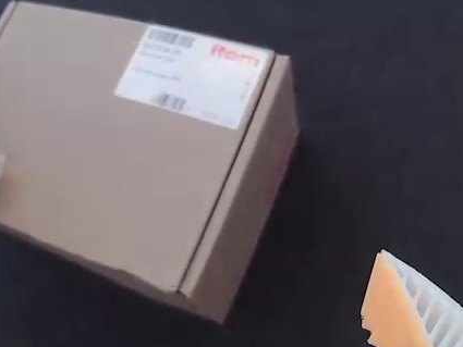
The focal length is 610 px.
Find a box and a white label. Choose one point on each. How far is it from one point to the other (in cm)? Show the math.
Box: pixel (114, 145), depth ≈ 28.7 cm
White label: pixel (189, 72), depth ≈ 29.0 cm
Difference in the image plane ≈ 5.1 cm
Depth difference = 29.0 − 28.7 = 0.3 cm
Distance = √(difference in the image plane² + depth difference²) = √(5.1² + 0.3²) = 5.1 cm
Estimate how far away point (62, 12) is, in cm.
33.3
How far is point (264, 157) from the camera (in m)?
0.29
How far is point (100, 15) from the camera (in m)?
0.32
